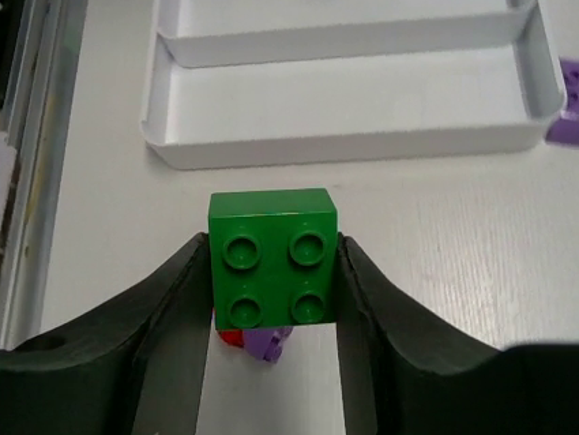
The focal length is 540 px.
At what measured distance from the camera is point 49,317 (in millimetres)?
364

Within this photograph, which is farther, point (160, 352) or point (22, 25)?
point (22, 25)

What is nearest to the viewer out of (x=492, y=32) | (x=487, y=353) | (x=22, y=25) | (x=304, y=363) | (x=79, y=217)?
(x=487, y=353)

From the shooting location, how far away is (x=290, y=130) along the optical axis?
1.241 ft

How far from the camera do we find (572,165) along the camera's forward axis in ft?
1.13

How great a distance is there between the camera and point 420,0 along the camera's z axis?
0.39 meters

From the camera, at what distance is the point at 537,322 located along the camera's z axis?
12.57 inches

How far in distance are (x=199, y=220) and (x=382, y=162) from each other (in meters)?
0.13

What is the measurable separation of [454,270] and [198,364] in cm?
24.6

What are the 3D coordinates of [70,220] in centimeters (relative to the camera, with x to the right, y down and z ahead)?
(-15.7, 0.2, 38.4)

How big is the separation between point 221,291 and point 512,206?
0.27m

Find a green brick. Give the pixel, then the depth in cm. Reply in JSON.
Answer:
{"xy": [273, 258], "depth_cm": 13.1}

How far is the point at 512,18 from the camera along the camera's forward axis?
34.6 cm

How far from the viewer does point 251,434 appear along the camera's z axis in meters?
0.32

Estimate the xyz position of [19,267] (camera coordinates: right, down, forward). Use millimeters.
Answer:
(-198, 37, 395)

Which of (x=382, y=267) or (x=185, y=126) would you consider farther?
(x=185, y=126)

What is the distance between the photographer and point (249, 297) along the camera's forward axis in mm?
130

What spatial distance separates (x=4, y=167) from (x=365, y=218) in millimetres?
272
